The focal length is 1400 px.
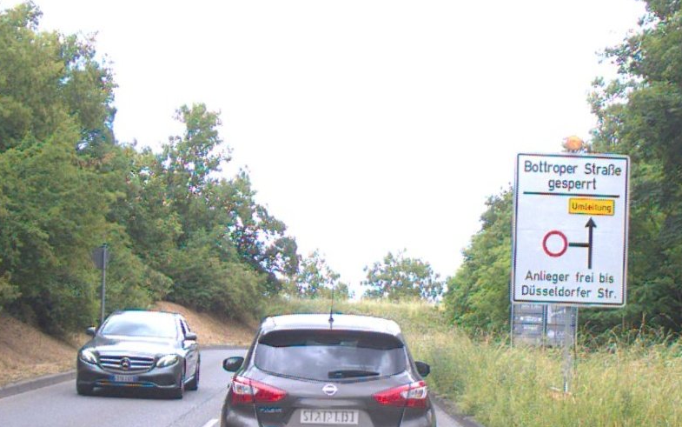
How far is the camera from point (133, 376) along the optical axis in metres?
24.5

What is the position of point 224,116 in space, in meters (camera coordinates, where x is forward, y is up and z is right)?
(79.14, 5.13, -6.52)

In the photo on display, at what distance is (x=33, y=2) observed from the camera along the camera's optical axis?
35.4m

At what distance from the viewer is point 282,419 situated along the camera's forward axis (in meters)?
10.7

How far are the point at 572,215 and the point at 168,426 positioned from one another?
20.3 ft

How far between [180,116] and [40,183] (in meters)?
44.2

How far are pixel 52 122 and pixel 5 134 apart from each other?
1.36 m

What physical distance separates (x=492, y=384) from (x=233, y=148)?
187 feet

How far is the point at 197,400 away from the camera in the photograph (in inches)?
963

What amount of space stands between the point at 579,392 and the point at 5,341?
22561 mm

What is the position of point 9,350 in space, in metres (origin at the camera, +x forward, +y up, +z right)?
(32.18, -2.98, -7.61)

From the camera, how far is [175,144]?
77747mm

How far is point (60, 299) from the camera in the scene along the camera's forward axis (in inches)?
1538

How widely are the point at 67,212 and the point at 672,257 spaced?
14.9 meters

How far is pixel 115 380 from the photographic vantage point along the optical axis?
24.7 m

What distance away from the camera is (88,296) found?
39884 mm

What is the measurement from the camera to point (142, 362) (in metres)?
24.5

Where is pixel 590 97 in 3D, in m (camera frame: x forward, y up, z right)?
(45.07, 3.52, 7.97)
